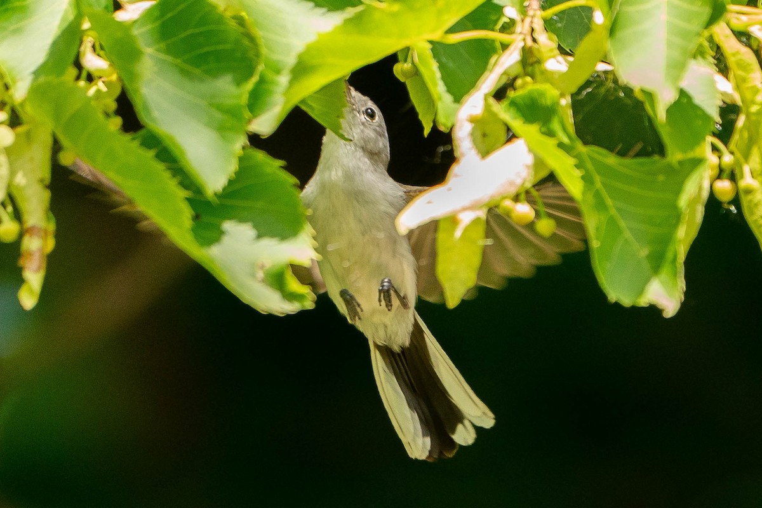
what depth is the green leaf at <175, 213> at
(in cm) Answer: Estimated at 32.9 cm.
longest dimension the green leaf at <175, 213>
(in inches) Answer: Around 3.7 in long.
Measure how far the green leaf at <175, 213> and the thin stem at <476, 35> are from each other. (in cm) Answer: About 10.1 cm apart.
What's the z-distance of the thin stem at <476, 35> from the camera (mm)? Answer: Maybe 357 mm.
